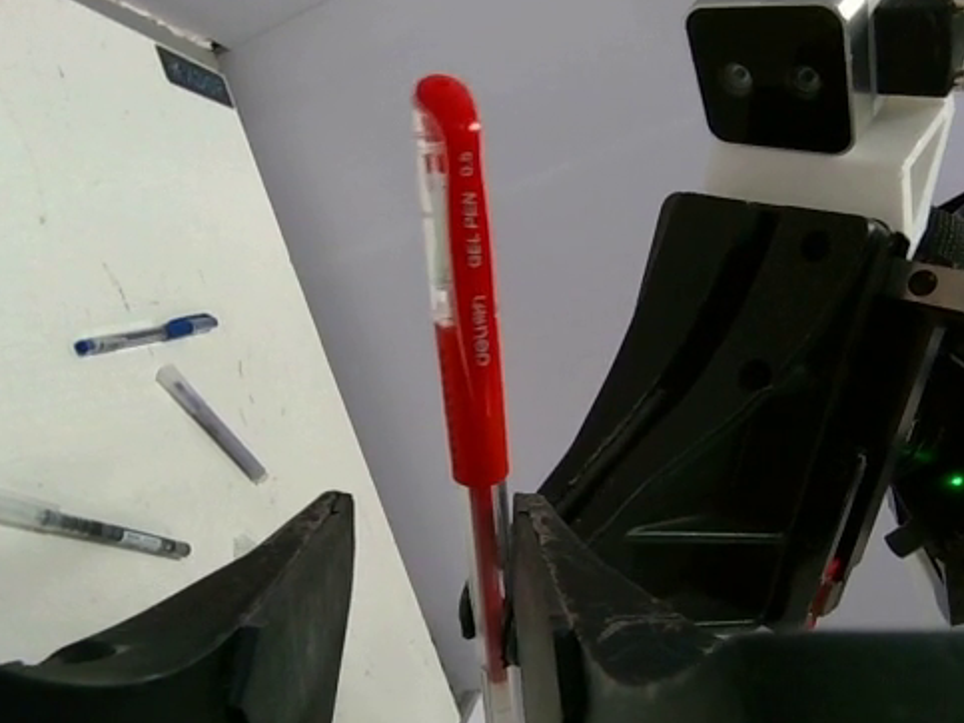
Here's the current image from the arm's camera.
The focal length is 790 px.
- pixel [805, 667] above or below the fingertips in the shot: below
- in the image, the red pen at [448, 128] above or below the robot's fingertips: above
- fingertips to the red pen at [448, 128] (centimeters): 7.1
